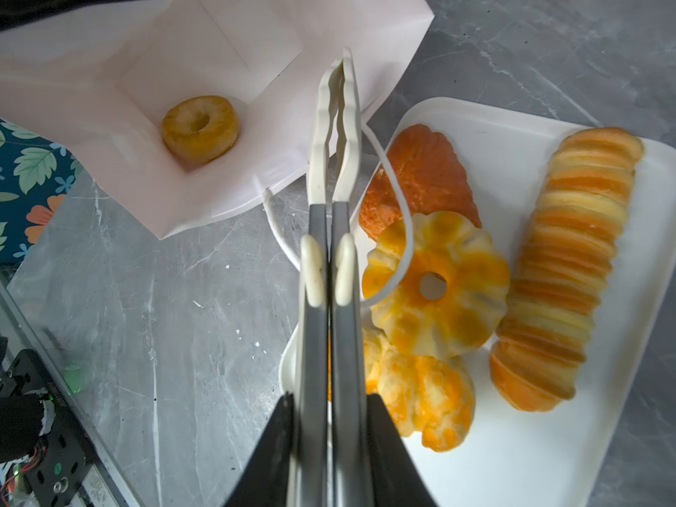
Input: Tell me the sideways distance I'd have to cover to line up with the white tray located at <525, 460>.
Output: The left-right offset of the white tray located at <525, 460> with respect to the end effector is 13.6 cm right.
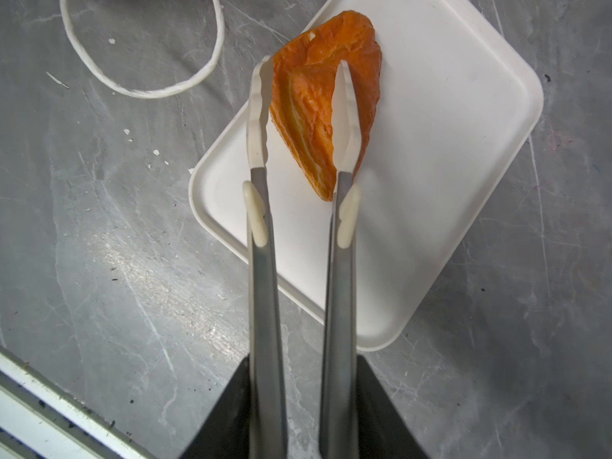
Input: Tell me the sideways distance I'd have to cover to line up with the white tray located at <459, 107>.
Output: The left-right offset of the white tray located at <459, 107> with respect to the end effector is 15.8 cm right.
